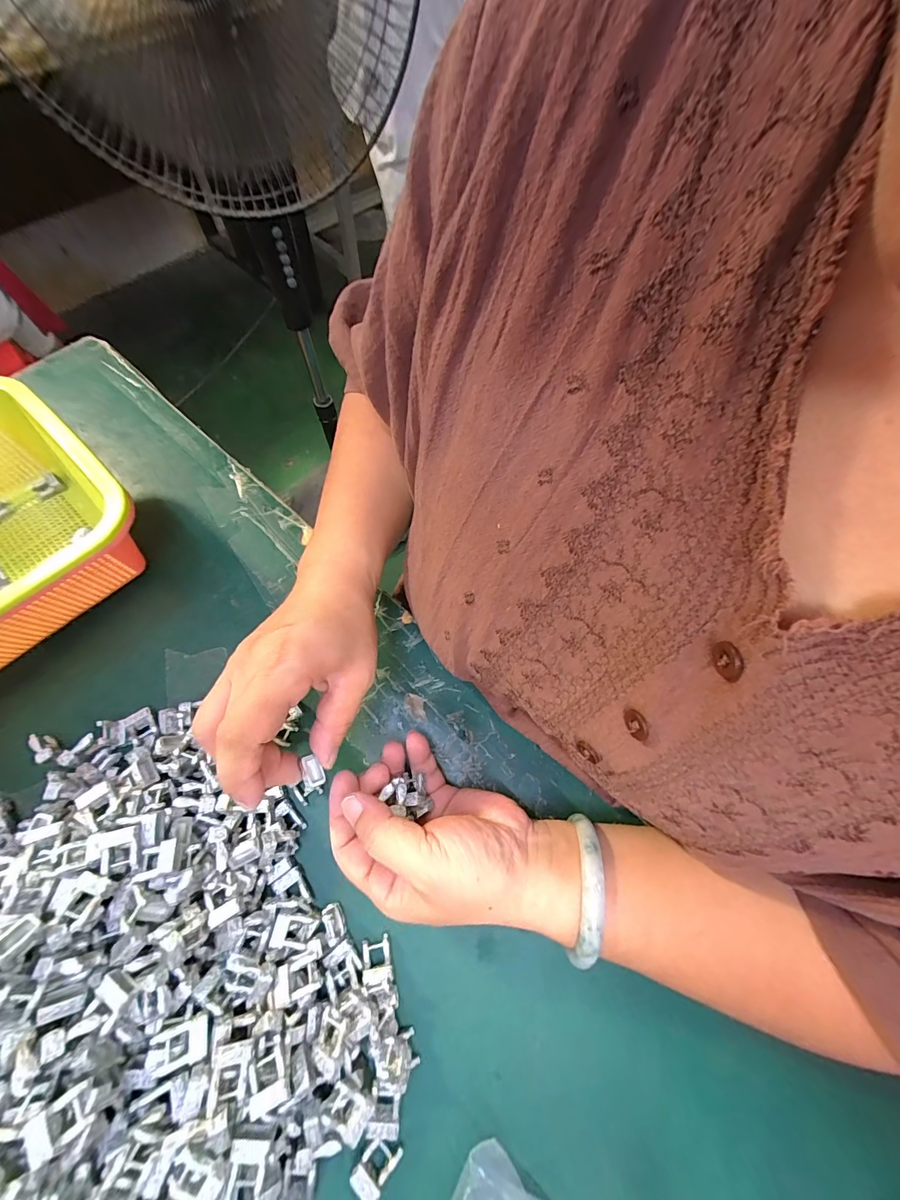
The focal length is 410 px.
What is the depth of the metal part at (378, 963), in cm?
23.3
